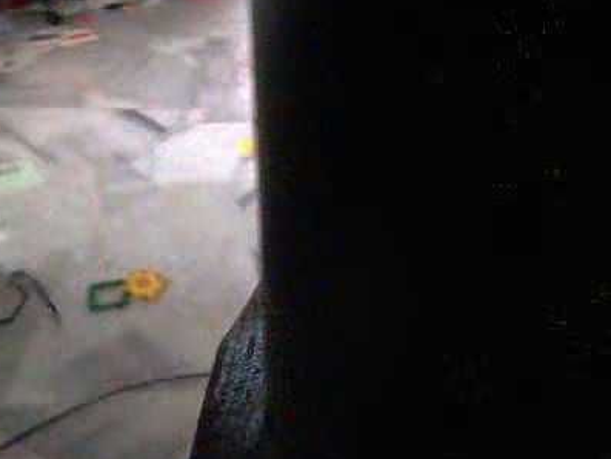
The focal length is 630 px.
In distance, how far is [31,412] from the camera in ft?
3.283

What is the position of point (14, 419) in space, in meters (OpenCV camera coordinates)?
(-0.430, 0.280, 0.988)

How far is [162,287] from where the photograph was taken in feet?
3.993

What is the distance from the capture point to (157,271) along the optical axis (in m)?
1.250

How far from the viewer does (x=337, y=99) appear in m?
0.054

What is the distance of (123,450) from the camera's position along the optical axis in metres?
0.957

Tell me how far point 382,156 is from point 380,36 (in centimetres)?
1.1

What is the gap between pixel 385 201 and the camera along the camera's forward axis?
57mm

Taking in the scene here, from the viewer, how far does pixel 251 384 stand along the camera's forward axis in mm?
71

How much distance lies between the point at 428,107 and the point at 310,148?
0.011 metres

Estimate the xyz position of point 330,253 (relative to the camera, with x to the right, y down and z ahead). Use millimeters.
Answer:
(2, 2, 59)

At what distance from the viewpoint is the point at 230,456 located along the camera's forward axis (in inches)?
2.62
